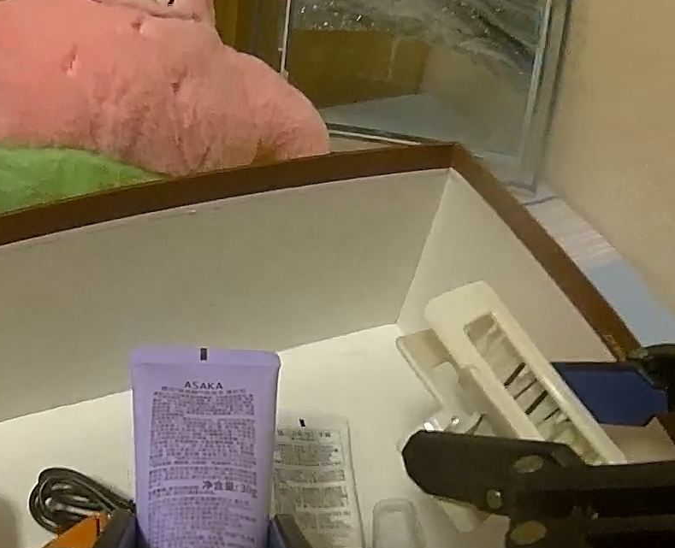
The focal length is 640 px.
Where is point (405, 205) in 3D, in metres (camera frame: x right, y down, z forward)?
(0.031, -0.031, 0.285)

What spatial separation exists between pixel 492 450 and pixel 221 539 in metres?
0.07

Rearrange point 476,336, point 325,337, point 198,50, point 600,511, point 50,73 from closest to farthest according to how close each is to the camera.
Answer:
point 600,511
point 476,336
point 50,73
point 198,50
point 325,337

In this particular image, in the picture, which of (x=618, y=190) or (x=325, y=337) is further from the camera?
(x=618, y=190)

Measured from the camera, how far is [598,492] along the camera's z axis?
11.3 cm

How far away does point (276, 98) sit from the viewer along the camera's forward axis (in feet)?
1.11

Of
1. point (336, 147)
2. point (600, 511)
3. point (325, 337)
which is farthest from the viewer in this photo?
point (336, 147)

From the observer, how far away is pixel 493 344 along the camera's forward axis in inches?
7.57

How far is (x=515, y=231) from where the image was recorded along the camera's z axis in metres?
0.25

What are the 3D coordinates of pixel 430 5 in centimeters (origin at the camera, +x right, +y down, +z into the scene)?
(6.9, -18.2, 40.6)

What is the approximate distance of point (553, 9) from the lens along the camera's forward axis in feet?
1.35

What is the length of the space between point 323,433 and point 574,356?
11.9 centimetres

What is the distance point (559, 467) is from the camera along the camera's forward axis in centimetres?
12.8

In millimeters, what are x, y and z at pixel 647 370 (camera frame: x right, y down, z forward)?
(90, 24, 167)

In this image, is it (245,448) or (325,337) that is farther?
(325,337)

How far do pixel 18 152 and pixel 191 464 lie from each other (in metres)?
0.20

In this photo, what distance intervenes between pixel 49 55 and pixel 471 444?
9.69 inches

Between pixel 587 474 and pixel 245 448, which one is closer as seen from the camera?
pixel 587 474

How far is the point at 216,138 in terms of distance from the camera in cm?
30.7

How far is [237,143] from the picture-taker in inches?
12.55

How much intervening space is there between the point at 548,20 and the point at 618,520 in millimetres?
401

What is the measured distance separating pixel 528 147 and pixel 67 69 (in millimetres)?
324

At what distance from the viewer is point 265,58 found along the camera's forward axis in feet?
1.34
